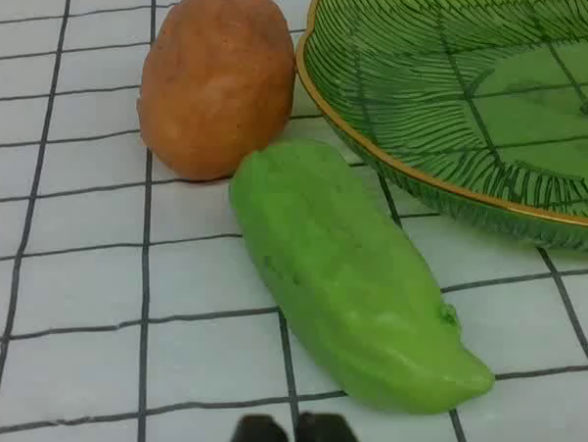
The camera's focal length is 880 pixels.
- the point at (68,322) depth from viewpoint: 30.4 centimetres.
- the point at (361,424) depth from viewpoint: 26.8 centimetres.
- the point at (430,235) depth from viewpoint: 33.2 centimetres.
